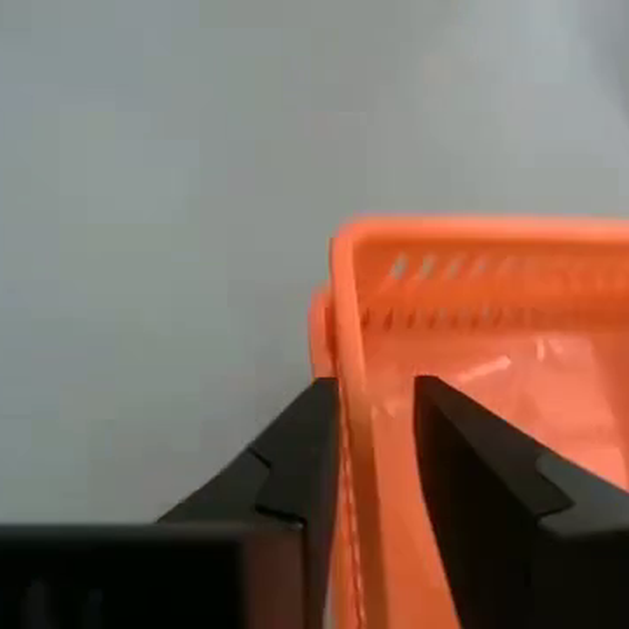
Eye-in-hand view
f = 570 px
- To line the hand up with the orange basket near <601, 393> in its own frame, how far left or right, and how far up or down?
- 7.5 centimetres right, 3.3 centimetres down
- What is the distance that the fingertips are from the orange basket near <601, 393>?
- roughly 10.5 centimetres
